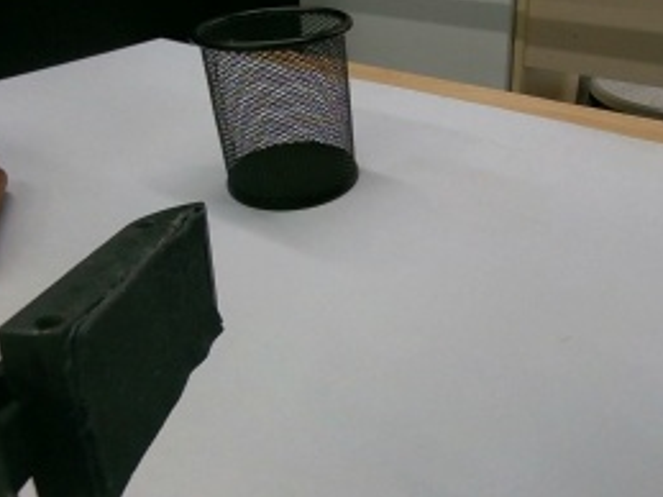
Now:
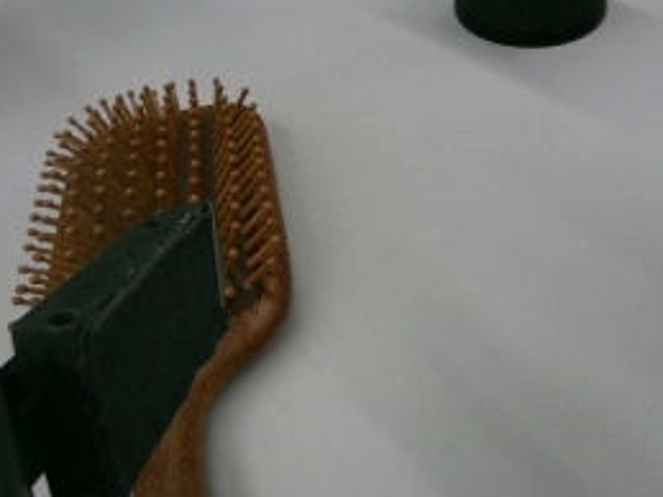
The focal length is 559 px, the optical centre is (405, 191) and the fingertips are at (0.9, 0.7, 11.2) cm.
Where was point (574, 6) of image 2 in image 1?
[328, 174]
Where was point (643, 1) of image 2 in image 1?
[387, 168]
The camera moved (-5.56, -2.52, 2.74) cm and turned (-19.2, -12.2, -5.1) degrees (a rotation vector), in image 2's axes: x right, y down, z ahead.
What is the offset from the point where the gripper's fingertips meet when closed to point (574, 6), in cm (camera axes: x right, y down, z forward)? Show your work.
Match in image 1: (328, 174)
Lens distortion: small
Corrected for the turn = (328, 174) rotated by (19.2, 12.2, 5.1) degrees = (458, -25)
Disparity in x = 458 - 574 = -116 px
Pixels from centre = 458 - 405 = 53 px
Depth = (focal length · move right - pixels from centre · move ahead) / disparity = (559 · (-5.56) - 53 · 2.74) / (-116) = (-3108.04 - 145.22) / (-116) = -3253.26 / (-116) = 28.0 cm
Right of the camera = (x - centre x) · depth / focal length = (574 - 405) · 28.0 / 559 = 8.5 cm
Down from the camera = (y - centre y) · depth / focal length = (6 - 191) · 28.0 / 559 = -9.3 cm
Offset = (right, down, depth) - fingertips = (8.5, -9.3, 28.0) - (0.9, 0.7, 11.2) = (7.6, -10.0, 16.8) cm
Between the fingers? no
